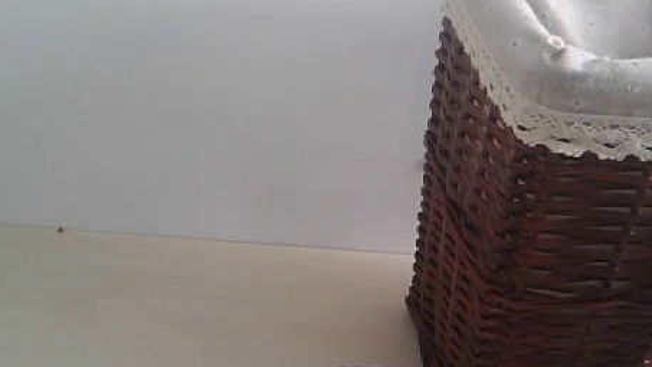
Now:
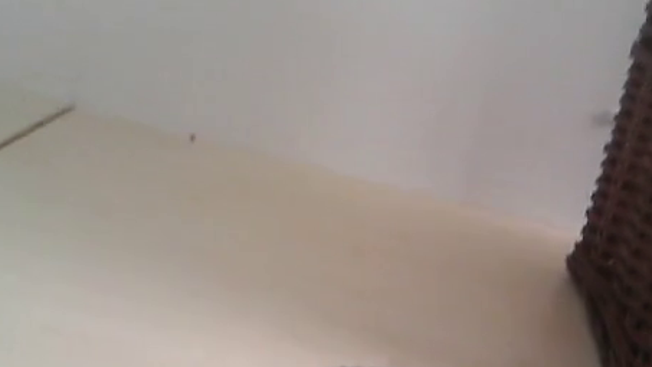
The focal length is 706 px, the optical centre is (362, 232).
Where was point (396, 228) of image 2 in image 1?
[257, 295]
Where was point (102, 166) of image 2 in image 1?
out of view
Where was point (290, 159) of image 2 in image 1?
[153, 232]
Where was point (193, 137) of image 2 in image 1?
[60, 229]
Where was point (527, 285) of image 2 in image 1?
[373, 334]
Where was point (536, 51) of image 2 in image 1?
[355, 120]
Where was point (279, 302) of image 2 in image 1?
out of view
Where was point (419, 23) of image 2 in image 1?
[247, 109]
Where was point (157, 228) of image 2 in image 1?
[35, 355]
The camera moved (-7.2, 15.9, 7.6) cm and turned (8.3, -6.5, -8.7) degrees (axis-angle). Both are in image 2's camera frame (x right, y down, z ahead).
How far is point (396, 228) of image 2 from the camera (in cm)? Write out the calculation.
In image 1: (257, 295)
Lens distortion: small
With the camera's turn undone = (257, 295) rotated by (-8.3, 6.5, 8.7) degrees = (320, 388)
Shift in y = 388 − 228 = 160 px
Pixels from centre = 388 − 232 = 156 px
Depth = (focal length × move down − pixels from centre × move ahead) ÷ shift = (706 × 15.9 − 156 × 7.6) ÷ 160 = (11225.4 − 1185.6) ÷ 160 = 10039.8 ÷ 160 = 62.7 cm
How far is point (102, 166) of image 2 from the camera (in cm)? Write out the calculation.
In image 1: out of view, so can't triangulate
Estimated depth ≈ 61.9 cm
